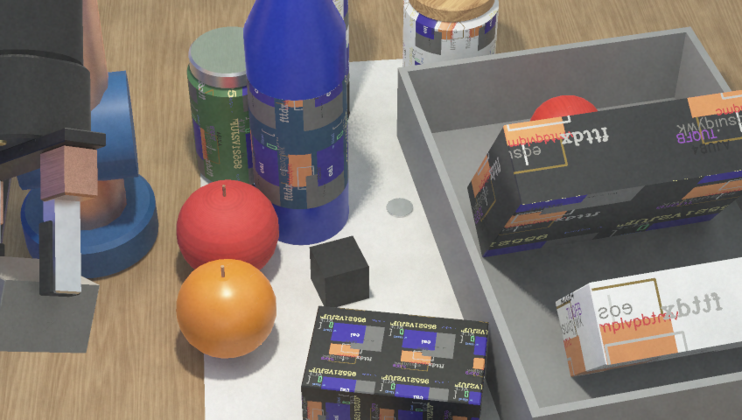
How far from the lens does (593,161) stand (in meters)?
1.05

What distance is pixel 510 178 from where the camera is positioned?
3.456 feet

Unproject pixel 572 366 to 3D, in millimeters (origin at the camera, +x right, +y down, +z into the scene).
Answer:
(147, 114, 1079)

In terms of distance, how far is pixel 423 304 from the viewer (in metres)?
1.15

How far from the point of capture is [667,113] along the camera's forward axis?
106.8 centimetres

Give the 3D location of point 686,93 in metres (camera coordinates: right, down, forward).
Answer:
(0.276, -0.102, 1.296)

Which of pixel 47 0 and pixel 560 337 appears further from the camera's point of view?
pixel 560 337

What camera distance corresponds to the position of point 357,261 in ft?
3.71

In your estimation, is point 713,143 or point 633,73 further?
point 633,73

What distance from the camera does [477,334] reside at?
1.04 metres

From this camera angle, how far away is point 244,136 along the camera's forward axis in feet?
3.94

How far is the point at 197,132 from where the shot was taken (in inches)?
47.86

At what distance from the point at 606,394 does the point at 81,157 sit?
555 millimetres

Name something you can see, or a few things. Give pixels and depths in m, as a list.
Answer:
- coin (399, 207): 1.222 m
- jar (220, 105): 1.176 m

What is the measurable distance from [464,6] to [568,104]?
0.12m

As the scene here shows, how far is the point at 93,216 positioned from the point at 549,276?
359 mm

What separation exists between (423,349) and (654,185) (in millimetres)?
203
